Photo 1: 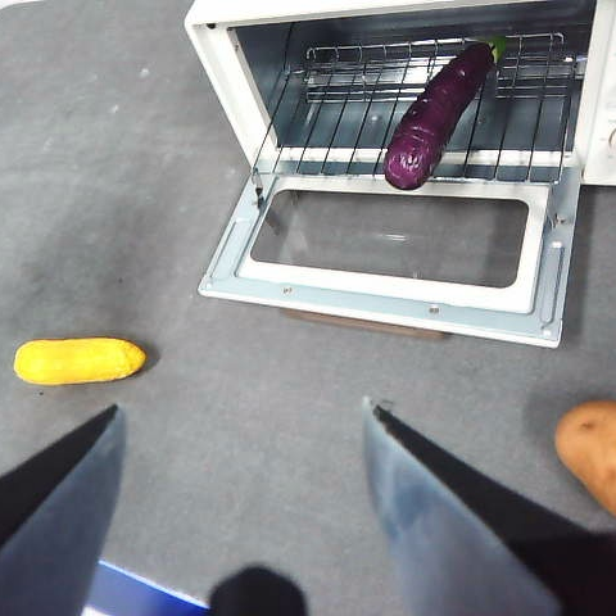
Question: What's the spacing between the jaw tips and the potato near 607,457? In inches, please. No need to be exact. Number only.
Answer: 12

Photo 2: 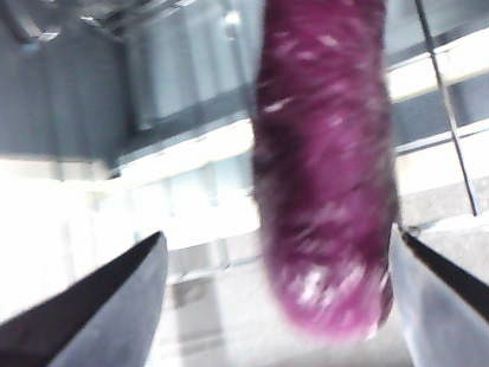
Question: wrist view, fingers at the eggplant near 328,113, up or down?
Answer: up

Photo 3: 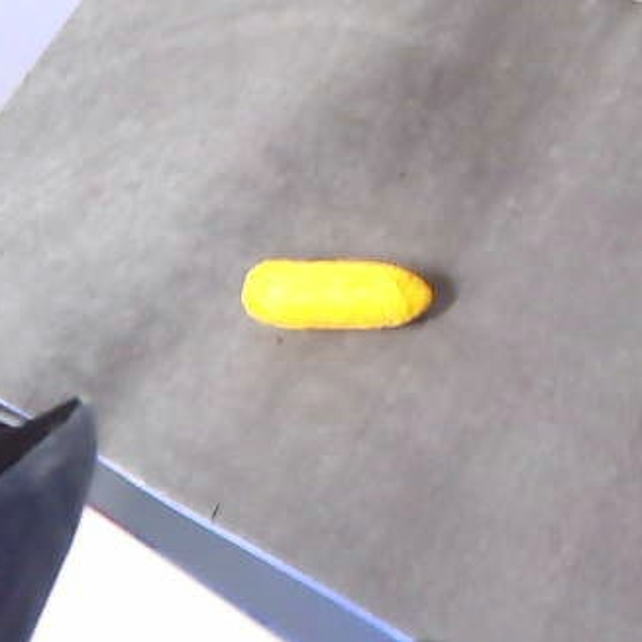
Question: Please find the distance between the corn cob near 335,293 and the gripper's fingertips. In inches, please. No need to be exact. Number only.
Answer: 16

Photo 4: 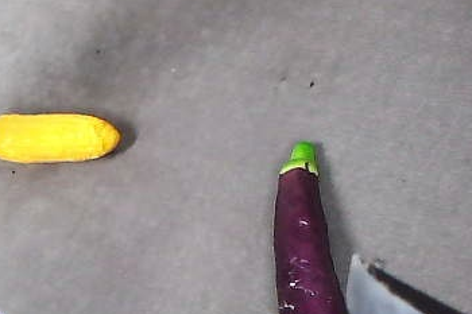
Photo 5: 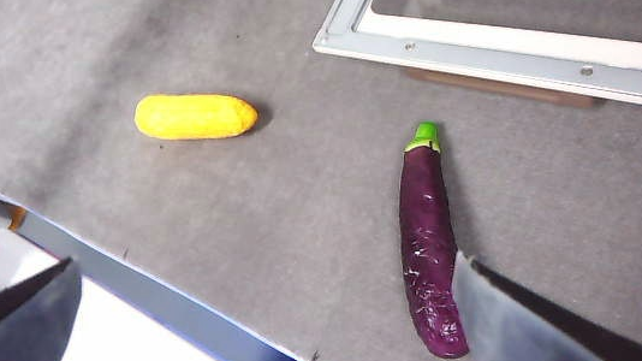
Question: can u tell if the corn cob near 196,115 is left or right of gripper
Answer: left

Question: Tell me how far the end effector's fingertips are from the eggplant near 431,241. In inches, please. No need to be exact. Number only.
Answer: 10

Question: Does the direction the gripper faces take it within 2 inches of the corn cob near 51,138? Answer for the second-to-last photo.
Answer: No.

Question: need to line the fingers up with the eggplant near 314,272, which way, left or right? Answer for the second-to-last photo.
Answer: right

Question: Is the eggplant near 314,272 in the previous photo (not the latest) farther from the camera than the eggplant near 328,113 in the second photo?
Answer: Yes.

